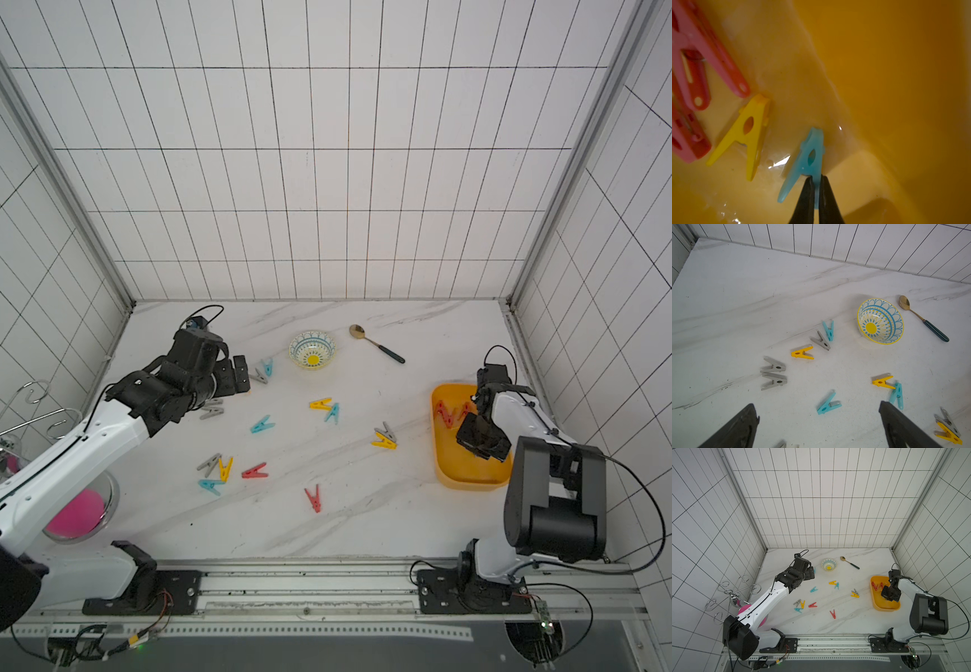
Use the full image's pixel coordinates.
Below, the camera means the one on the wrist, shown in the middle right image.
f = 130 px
lateral move to align with the loose teal clothespin @ (829, 404) (millimetres; positive means right): +32
the loose teal clothespin @ (829, 404) ahead of fingertips along the tool axis (millimetres): 124
